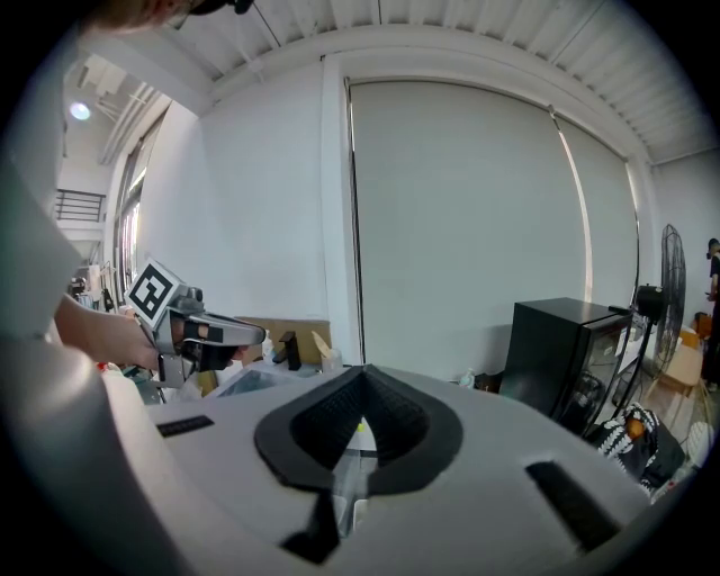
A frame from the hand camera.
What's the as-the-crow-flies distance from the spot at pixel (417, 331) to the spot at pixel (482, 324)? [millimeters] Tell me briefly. Looks like 397 millimetres.
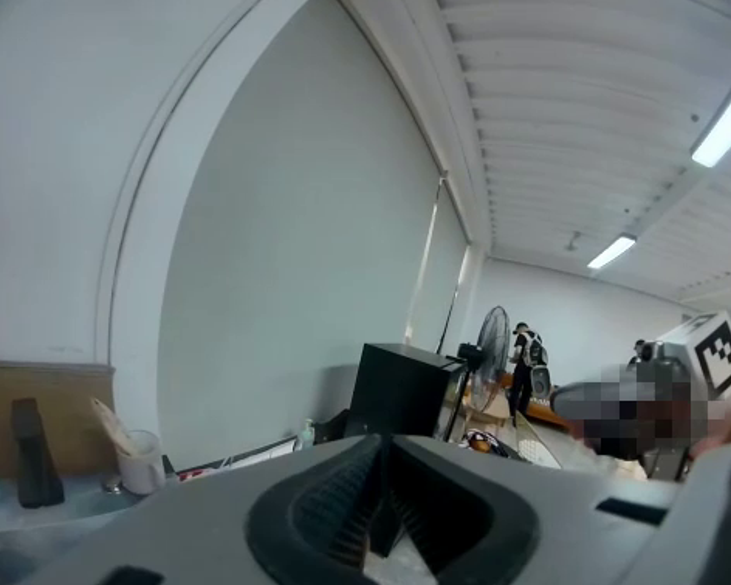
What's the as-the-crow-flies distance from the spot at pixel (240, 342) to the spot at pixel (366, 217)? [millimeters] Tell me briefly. Looks like 877 millimetres.
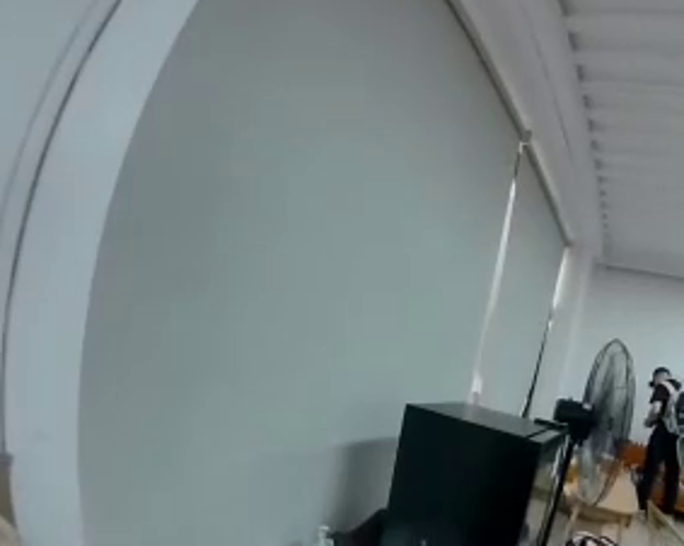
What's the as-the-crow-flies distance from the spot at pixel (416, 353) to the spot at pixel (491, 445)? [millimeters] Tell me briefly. Looks like 659 millimetres.
